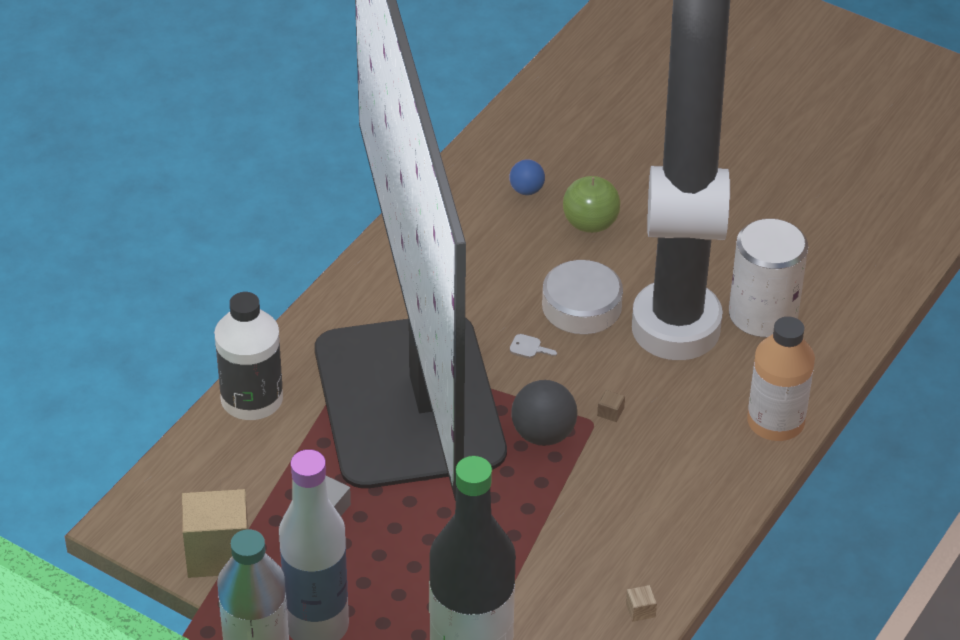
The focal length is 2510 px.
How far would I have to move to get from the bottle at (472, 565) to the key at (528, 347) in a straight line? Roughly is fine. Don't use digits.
fifty centimetres

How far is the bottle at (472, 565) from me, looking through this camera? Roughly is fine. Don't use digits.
two hundred seventeen centimetres

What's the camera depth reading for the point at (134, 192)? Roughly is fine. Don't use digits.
four hundred seven centimetres

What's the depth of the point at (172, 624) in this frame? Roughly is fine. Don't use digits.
three hundred forty-six centimetres

